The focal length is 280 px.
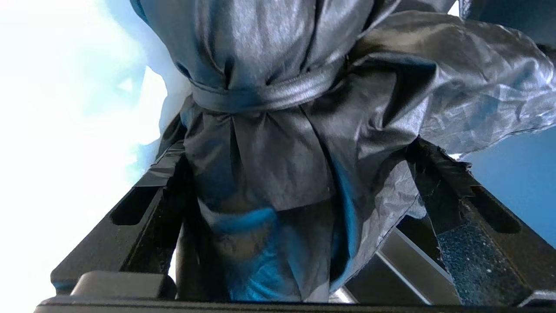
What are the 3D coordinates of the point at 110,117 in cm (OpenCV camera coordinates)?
(-6.8, -1.6, 11.2)

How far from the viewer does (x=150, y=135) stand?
130mm

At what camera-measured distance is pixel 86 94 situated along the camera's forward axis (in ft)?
0.33

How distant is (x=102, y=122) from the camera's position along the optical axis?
112mm

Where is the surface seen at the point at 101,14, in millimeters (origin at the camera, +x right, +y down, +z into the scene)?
(-57, -46, 90)

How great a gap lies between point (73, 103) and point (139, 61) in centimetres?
2.8

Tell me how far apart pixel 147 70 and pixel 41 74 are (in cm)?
3.3

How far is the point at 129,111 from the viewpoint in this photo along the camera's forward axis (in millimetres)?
115

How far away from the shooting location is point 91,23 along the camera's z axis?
8.9cm

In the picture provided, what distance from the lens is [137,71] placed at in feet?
0.35

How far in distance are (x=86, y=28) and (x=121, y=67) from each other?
0.02 metres

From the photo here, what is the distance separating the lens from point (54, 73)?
0.302 feet

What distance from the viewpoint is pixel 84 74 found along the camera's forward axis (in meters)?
0.10

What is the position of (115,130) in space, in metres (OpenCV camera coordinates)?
(-0.069, -0.011, 0.117)

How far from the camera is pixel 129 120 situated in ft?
0.39

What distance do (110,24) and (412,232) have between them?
0.46 meters
